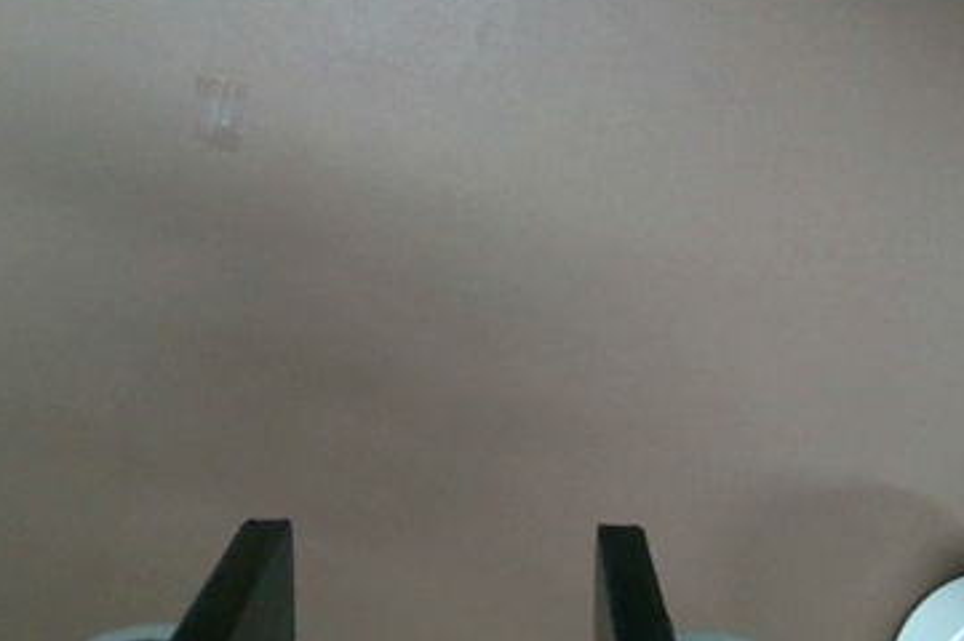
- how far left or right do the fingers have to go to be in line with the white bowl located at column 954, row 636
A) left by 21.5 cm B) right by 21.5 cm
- B) right by 21.5 cm
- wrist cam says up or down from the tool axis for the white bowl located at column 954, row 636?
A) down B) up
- A) down
